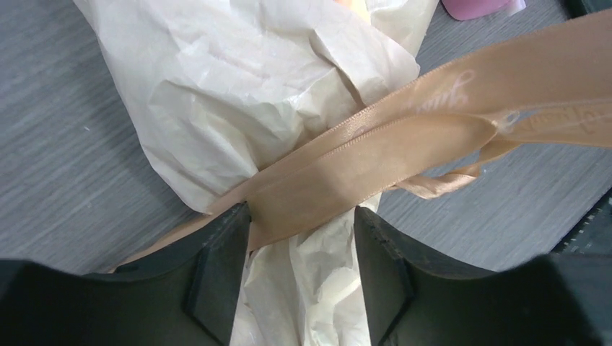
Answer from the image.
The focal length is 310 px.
Query: How far should the hand move laterally to line up with the paper located at (243, 73)? [millimetres]
Result: left 21
Query: How far would the fingers have to move in a straight line to touch the tan ribbon located at (444, 118)? [millimetres] Number only.
Result: 75
Query: What distance separates the paper located at (243, 73) from the camera? [millimetres] Number only.
Result: 121
